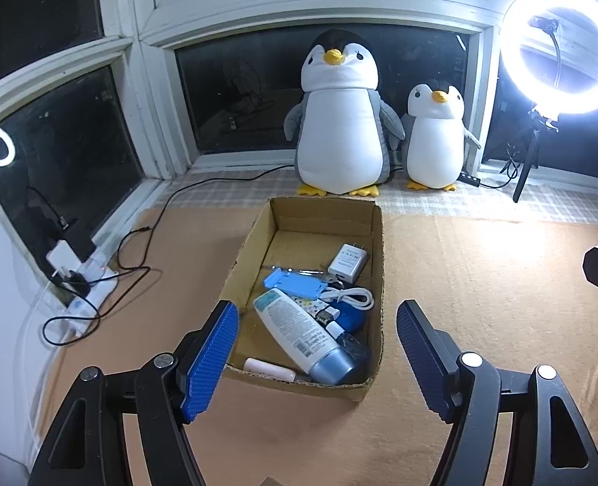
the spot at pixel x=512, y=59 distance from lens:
28.8 cm
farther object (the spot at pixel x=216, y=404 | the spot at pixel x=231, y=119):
The spot at pixel x=231, y=119
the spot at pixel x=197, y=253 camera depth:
44.0 cm
